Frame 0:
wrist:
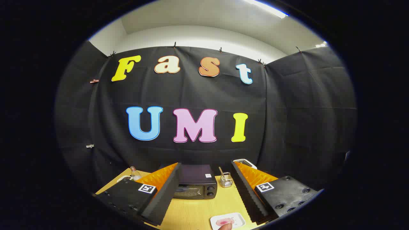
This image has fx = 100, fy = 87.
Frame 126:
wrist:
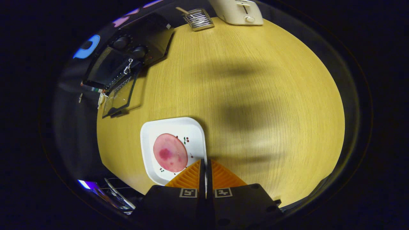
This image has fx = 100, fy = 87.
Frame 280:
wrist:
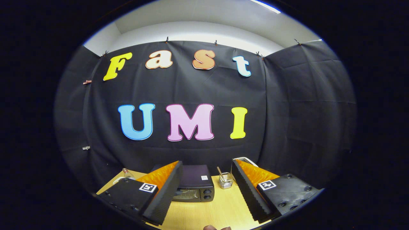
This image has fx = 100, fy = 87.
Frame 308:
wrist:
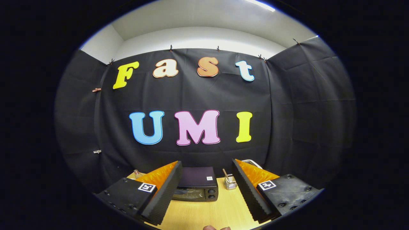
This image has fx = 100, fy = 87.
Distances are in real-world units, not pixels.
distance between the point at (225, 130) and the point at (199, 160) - 32.8 cm
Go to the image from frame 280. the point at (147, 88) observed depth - 59.2 cm
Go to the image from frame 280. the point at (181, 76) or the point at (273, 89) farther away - The point at (273, 89)
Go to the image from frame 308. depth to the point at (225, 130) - 74.5 cm
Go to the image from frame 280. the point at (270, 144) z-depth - 78.8 cm
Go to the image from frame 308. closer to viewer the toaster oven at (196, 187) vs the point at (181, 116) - The toaster oven at (196, 187)
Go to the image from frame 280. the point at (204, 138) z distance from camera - 68.7 cm
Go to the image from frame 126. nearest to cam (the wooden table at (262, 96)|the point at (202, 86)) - The wooden table at (262, 96)
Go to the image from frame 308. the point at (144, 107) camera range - 66.0 cm
